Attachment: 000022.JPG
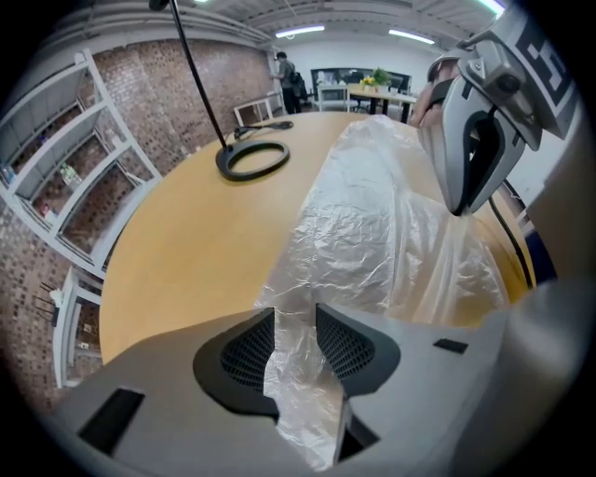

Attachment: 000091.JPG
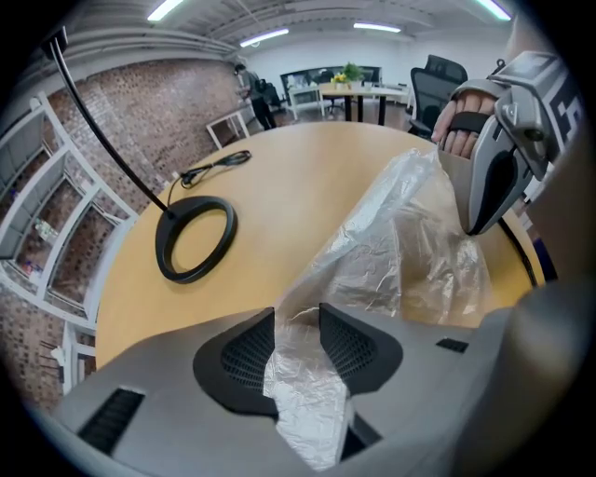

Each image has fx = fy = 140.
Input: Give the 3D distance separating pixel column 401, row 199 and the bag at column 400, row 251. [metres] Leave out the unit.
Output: 0.067
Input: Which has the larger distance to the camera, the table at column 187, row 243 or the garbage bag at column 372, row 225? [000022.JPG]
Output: table
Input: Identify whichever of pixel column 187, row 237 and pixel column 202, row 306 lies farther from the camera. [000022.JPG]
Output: pixel column 187, row 237
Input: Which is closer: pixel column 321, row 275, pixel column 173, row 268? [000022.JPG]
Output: pixel column 321, row 275
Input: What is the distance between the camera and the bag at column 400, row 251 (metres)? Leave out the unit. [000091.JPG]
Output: 0.124
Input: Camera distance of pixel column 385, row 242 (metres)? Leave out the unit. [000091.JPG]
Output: 0.128
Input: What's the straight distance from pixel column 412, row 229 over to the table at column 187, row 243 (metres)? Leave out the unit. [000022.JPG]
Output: 0.289
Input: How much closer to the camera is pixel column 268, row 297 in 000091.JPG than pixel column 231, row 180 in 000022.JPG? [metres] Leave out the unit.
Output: 0.117
